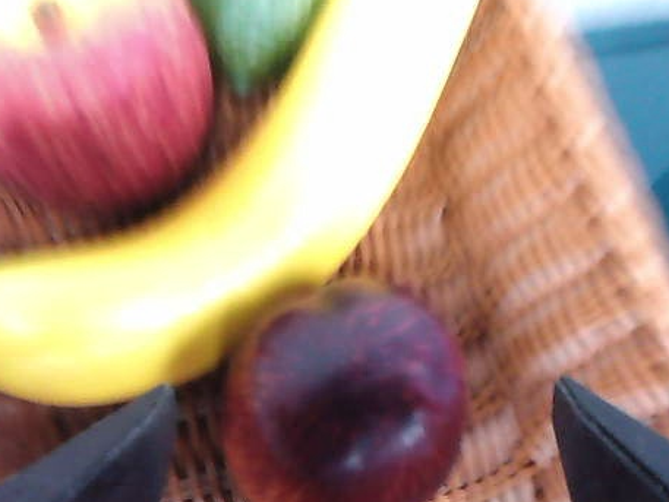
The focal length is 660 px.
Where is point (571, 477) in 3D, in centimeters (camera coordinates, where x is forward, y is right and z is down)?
(11.1, 4.0, 3.8)

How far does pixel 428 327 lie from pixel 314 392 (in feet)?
0.109

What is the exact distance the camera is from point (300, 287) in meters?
0.181

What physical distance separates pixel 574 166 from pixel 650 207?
85mm

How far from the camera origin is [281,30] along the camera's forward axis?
20.3 cm

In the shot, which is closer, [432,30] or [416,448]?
[416,448]

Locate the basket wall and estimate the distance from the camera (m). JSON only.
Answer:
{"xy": [574, 242], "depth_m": 0.182}

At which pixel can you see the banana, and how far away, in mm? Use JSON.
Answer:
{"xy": [283, 166], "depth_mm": 183}

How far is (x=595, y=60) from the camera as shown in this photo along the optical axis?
27.2 cm

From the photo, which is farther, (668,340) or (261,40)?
(261,40)

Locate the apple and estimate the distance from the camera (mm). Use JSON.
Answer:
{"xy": [54, 50], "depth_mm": 163}

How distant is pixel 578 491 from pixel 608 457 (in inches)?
0.60

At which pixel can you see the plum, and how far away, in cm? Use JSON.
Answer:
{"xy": [343, 407], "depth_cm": 14.1}

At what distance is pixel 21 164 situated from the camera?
166 mm

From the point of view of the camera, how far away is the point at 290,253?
17.7 cm

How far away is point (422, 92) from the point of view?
0.187m

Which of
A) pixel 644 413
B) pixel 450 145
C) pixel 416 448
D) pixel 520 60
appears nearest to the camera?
pixel 416 448

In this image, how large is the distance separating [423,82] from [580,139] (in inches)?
1.83

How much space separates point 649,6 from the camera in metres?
0.287

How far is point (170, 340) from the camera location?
0.168 m

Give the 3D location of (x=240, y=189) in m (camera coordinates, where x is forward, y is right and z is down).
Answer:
(0.185, -0.026, -0.017)
